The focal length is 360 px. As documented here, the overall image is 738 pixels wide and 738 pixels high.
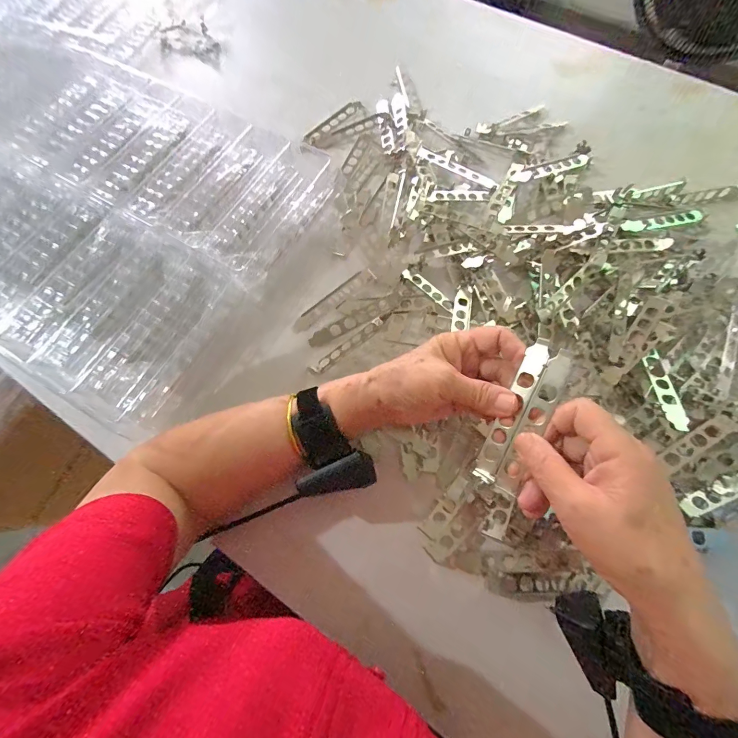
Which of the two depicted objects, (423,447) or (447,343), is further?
(423,447)

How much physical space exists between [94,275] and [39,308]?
6.1 centimetres

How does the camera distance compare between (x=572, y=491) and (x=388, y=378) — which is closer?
(x=572, y=491)

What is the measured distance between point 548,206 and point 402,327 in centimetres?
25.8

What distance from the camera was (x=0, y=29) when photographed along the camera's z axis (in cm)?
58.4

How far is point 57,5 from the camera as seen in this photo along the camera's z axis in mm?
697

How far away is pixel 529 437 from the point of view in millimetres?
271

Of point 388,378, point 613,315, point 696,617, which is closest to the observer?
point 696,617

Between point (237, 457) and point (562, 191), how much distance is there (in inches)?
20.01

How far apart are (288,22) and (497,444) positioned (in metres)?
0.808

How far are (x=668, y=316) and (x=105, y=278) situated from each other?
24.65 inches

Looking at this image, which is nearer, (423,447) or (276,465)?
(276,465)

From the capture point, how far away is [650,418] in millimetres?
371

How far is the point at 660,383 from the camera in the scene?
366 mm

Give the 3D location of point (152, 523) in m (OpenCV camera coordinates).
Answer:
(-0.166, 0.119, 0.274)

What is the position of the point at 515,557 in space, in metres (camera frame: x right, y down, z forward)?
(0.142, 0.181, 0.345)

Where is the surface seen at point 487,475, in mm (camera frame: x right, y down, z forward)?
(98, 88, 295)

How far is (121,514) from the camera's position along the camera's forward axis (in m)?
0.262

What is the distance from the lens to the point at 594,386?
1.291ft

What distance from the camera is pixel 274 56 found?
63.7 centimetres

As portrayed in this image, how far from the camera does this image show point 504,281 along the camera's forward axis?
0.455 metres

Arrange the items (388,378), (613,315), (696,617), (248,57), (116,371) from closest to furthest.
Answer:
(696,617), (388,378), (116,371), (613,315), (248,57)

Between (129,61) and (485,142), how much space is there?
0.640 m
